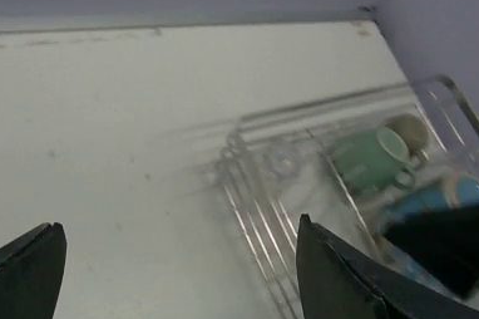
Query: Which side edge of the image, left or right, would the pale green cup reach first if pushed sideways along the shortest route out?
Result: Right.
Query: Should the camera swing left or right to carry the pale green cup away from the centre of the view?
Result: Left.
